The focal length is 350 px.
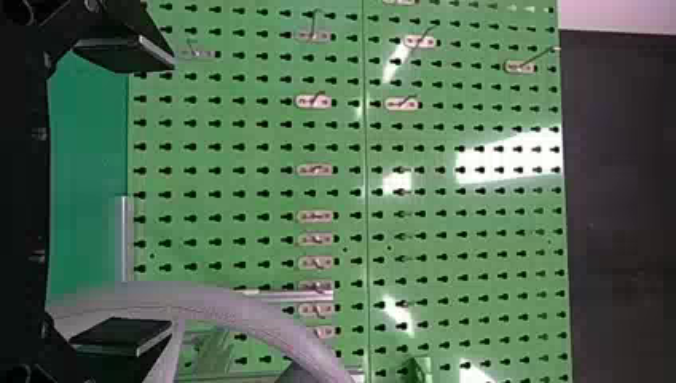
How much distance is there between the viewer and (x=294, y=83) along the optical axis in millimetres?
756

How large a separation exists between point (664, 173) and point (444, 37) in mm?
778

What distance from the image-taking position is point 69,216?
0.518m

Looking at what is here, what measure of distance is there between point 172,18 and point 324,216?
1.737 ft

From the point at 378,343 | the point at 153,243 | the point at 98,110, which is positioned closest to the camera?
the point at 98,110

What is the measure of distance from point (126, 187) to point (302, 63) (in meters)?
0.452

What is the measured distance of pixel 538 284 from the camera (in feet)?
2.697

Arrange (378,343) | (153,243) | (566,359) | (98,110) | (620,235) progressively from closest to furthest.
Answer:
(98,110)
(153,243)
(378,343)
(566,359)
(620,235)

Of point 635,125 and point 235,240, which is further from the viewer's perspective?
point 635,125

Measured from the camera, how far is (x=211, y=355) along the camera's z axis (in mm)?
413

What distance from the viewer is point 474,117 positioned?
816mm

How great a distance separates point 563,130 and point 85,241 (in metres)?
1.130

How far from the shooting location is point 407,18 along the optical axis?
2.624ft

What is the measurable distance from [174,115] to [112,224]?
9.73 inches

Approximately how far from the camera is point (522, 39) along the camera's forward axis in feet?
2.764

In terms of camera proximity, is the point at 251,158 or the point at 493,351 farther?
the point at 493,351

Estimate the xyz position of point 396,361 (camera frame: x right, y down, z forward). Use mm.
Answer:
(132, 375, 766)

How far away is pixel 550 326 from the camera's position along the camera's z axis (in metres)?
0.823

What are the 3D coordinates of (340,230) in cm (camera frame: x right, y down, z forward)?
(0.7, 8.1, 75.8)

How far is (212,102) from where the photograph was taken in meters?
0.729

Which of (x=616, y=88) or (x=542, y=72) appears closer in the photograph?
(x=542, y=72)

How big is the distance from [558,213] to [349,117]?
568 millimetres

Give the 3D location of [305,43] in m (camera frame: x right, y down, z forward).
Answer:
(-0.070, -0.333, 0.763)
